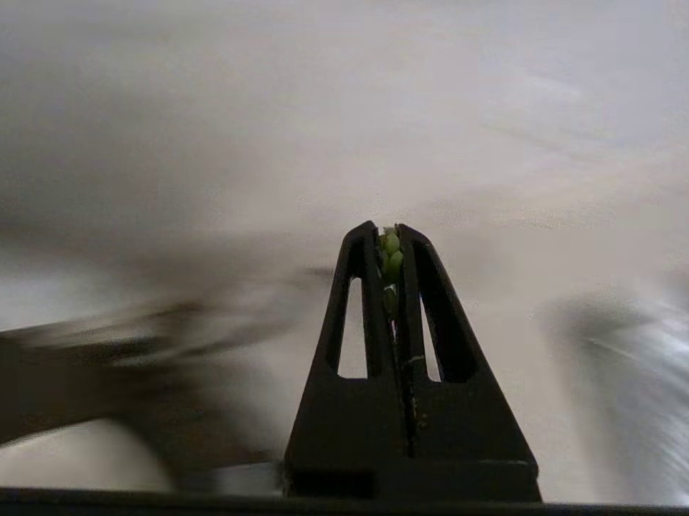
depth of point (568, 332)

I'd estimate 15.8 inches.

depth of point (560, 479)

I'd estimate 14.4 inches.

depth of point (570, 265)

I'd estimate 16.1 inches.

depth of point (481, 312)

I'd estimate 16.1 inches.

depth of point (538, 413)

I'd estimate 15.3 inches.

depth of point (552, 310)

I'd estimate 16.0 inches.

